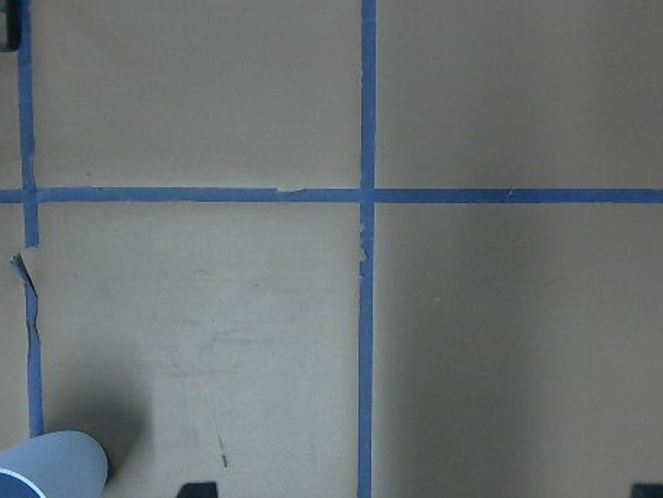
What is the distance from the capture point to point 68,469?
442 millimetres

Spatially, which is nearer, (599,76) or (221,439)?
(599,76)

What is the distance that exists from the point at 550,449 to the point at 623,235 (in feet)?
0.54

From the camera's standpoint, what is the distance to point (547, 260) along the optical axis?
1.551 feet

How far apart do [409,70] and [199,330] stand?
239mm

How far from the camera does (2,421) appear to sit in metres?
0.51

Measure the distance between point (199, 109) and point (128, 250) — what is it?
4.45 inches

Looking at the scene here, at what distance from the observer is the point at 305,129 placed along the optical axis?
0.48 m

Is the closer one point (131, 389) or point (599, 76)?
point (599, 76)

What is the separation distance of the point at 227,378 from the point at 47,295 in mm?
143

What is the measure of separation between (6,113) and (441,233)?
32.0 cm

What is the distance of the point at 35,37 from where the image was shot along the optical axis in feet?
1.59

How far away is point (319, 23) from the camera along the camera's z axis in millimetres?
472

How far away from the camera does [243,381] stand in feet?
1.62

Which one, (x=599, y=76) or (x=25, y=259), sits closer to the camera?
(x=599, y=76)

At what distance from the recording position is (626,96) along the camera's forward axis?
18.16 inches

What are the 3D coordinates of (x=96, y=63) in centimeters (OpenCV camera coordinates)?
(-16.5, -13.1, 48.4)

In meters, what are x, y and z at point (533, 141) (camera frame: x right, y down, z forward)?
(0.142, -0.076, 0.468)

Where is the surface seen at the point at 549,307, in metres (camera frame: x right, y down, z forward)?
(0.156, 0.042, 0.475)

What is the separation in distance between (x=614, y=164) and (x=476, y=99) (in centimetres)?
10.8

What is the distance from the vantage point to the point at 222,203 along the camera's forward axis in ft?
1.59
